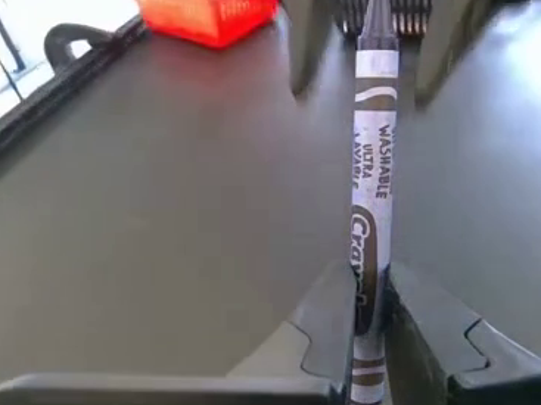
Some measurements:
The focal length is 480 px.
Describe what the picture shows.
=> A gripper's jaws hold a Crayola washable marker upright over a plain grey surface, with a bright red-orange object near the top edge.
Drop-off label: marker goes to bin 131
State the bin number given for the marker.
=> The marker goes to bin 131.
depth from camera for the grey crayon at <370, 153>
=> The depth is 0.092m.
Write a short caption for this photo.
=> Gripper holding a Crayola marker
